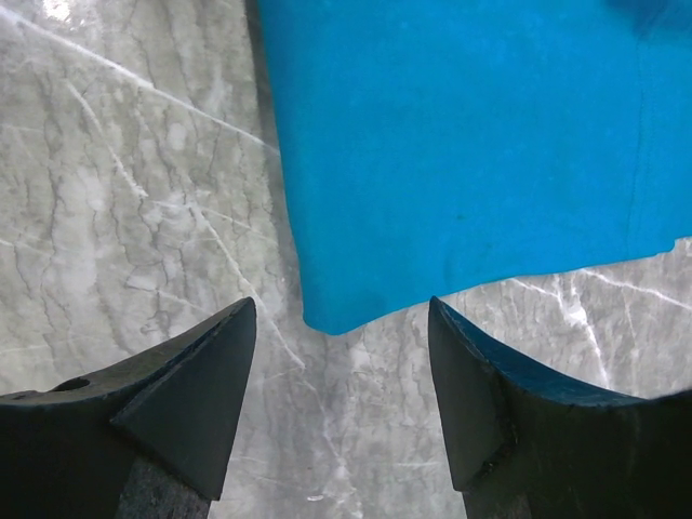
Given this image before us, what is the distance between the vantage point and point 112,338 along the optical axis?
0.581 feet

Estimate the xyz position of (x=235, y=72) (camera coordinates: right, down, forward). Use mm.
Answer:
(-46, -71, 164)

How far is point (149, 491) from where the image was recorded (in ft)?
0.249

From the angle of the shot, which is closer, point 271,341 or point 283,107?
point 283,107

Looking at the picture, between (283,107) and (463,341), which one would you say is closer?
(463,341)

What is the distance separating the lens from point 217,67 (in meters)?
0.161

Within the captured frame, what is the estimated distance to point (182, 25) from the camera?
154 millimetres

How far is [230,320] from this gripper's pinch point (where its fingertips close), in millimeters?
41

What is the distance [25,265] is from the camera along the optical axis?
160 mm

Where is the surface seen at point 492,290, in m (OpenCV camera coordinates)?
(0.075, 0.018, 0.232)

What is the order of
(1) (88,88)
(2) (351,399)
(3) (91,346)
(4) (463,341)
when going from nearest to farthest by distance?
(4) (463,341) → (1) (88,88) → (3) (91,346) → (2) (351,399)

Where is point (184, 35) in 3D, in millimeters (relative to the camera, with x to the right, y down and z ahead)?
(-63, -82, 155)

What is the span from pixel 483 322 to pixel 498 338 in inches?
0.65

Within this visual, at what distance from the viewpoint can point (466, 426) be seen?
0.096 m

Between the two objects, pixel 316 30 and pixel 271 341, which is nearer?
pixel 316 30

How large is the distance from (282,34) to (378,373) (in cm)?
16.4

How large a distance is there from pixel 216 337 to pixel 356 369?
4.77 inches

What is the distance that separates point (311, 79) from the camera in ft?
0.561

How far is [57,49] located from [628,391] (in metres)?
0.368

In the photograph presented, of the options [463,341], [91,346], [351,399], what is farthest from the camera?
[351,399]

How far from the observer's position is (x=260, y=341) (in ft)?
0.649

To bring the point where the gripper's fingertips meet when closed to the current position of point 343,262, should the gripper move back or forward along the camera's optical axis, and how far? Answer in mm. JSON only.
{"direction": "forward", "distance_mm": 45}

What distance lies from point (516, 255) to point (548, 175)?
4.4 centimetres

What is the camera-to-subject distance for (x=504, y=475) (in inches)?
2.88

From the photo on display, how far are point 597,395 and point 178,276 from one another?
15.9 centimetres

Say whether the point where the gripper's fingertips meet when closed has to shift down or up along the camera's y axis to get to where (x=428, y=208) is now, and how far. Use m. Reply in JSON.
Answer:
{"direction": "up", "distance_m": 0.042}

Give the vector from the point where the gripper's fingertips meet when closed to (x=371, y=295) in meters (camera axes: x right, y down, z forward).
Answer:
(0.014, 0.000, 0.058)
